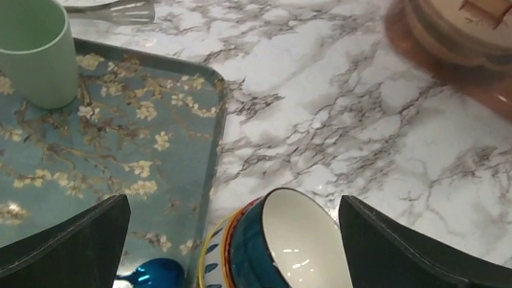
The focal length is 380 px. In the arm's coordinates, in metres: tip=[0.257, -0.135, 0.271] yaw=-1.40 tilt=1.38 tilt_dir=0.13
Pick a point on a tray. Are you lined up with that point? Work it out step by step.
Tray: pixel (24, 166)
Going straight down, the gripper lands at: (206, 283)
Error right in the picture ≈ -0.192 m
Error up in the picture ≈ 0.123 m
Picture right, in the arm's axes = (cos(yaw), sin(yaw)) = (cos(-1.40), sin(-1.40)) = (0.170, -0.985)
Picture up, in the arm's axes = (-sin(yaw), cos(yaw)) = (0.985, 0.170)
Move = error right * picture right + error up * picture up = -0.192 * (0.170, -0.985) + 0.123 * (0.985, 0.170) = (0.089, 0.210) m
Target = tip + move = (0.257, -0.135) + (0.089, 0.210) = (0.346, 0.075) m
Distance to move = sqrt(0.089^2 + 0.210^2) = 0.228 m
Lined up (within 0.02 m)? 0.228 >= 0.02, so no
